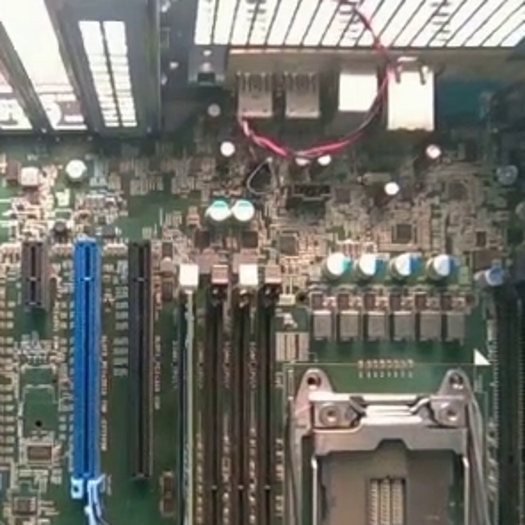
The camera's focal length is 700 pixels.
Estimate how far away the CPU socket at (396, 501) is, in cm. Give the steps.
Actual size ≈ 7.1 cm
Edges: (287, 501), (468, 501)
Apparent size = 468 − 287 = 181 px
Distance = focal length × actual size / apparent size = 700 × 7.1 / 181 = 27.5 cm
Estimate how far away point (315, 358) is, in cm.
27.5
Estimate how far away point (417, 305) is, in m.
0.28
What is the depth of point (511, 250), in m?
0.28
